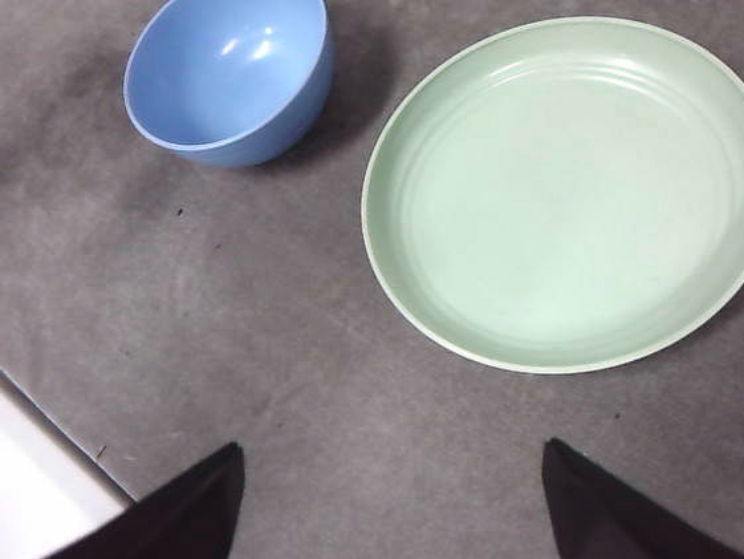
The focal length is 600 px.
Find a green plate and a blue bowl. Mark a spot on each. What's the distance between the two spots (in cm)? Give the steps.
Green plate: at (572, 186), depth ≈ 32.2 cm
Blue bowl: at (227, 82), depth ≈ 41.5 cm
Offset in the image plane ≈ 23.0 cm
Depth offset = 41.5 - 32.2 = 9.3 cm
Total distance = √(offset in the image plane² + depth offset²) = √(23.0² + 9.3²) = 24.8 cm
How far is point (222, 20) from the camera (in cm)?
40.8
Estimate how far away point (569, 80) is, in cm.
33.9
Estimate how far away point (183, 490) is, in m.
0.10
